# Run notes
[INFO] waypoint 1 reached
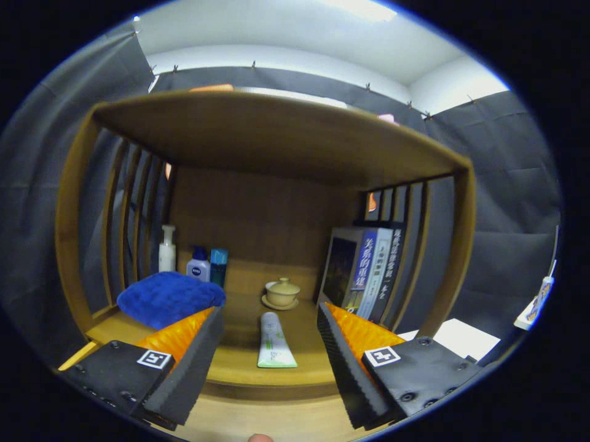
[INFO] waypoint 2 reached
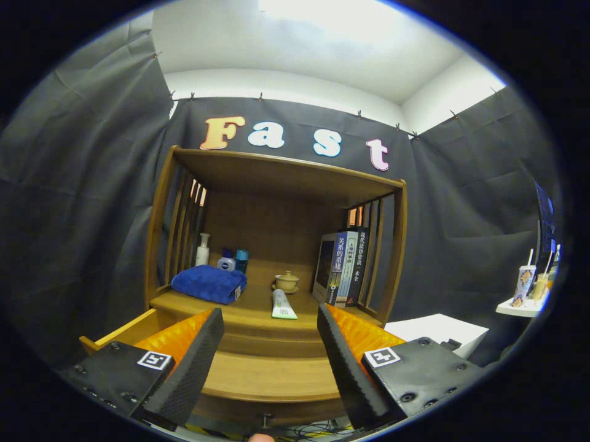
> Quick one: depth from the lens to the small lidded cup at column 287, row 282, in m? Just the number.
0.695
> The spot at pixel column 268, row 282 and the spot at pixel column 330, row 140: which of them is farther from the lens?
spot at pixel column 330, row 140
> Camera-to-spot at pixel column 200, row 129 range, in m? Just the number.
1.100
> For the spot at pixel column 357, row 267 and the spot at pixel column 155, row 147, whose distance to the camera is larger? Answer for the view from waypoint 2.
spot at pixel column 155, row 147
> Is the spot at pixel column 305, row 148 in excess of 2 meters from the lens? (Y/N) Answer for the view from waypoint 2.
N
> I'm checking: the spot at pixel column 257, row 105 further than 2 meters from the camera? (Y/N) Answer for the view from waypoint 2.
N
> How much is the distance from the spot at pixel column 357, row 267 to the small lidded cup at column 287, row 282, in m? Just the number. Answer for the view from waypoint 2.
0.257
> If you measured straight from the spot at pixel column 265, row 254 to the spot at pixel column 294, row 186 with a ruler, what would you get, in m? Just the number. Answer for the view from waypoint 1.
0.239
